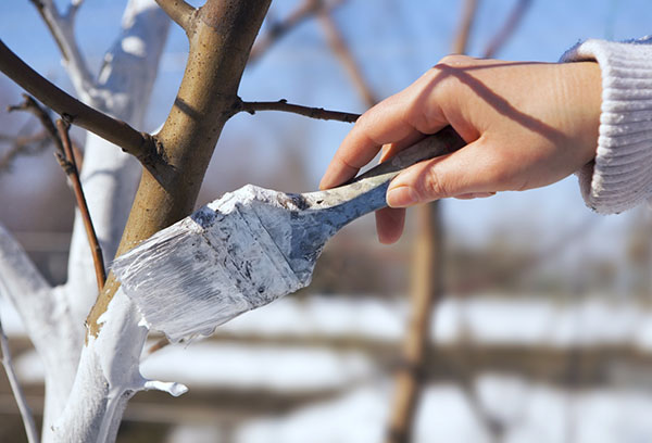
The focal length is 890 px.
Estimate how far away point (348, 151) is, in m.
0.489
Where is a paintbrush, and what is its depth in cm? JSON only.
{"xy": [249, 248], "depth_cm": 43.3}
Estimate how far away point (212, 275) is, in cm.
43.8
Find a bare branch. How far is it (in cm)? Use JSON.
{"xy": [70, 171], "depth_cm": 55.5}
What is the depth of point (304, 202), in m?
0.448
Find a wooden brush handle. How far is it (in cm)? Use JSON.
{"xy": [379, 178], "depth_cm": 46.1}
